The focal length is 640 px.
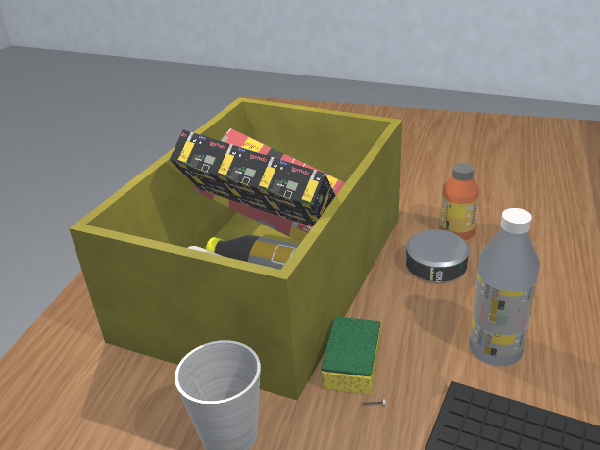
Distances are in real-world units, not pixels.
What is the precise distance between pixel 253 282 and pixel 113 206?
0.219m

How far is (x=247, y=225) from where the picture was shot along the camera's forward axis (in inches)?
38.95

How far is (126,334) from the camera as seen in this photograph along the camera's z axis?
765 millimetres

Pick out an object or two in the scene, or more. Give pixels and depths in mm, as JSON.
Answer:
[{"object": "box", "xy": [253, 177], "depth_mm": 712}, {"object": "sponge", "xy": [351, 355], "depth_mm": 701}, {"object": "bottle", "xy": [505, 291], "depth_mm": 660}]

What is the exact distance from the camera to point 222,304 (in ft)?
2.173

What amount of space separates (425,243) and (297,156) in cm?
24.7

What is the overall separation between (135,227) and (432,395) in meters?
0.404

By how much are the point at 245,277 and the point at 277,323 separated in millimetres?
59

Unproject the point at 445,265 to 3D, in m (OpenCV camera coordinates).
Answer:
(0.192, 0.053, 0.829)

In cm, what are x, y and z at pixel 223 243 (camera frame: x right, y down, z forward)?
(-10.5, 2.5, 87.4)

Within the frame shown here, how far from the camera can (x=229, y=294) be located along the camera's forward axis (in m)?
0.649

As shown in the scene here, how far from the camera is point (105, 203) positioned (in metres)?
0.740

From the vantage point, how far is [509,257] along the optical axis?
25.45 inches

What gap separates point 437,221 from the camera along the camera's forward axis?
97.3 cm

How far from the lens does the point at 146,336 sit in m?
0.750
